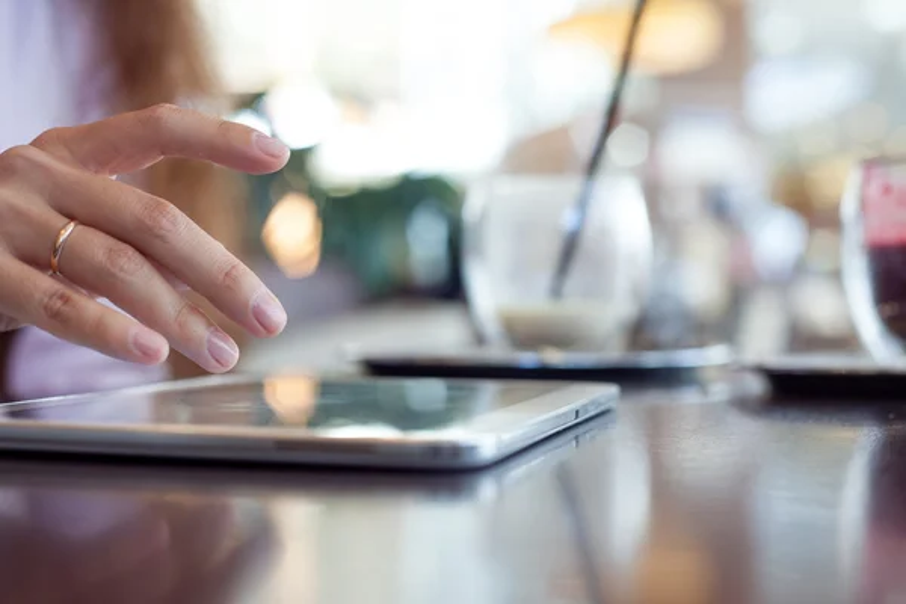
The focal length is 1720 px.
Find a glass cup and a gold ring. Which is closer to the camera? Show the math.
Glass cup: at (532, 260), depth ≈ 81.6 cm
Gold ring: at (61, 246), depth ≈ 53.1 cm
Comparison: 53.1 < 81.6
Closer: gold ring
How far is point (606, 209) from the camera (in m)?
0.830
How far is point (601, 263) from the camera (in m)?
0.816
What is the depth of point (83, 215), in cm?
53.5
